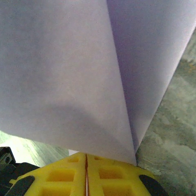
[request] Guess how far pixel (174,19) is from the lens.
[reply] That's 0.047 meters.
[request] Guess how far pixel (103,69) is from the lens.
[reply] That's 0.062 meters.
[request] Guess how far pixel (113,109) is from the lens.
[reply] That's 0.065 meters.
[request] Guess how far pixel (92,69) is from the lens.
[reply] That's 0.061 meters.
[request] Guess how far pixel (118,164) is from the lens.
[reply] That's 0.073 meters.
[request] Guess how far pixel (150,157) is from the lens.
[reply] That's 0.066 meters.
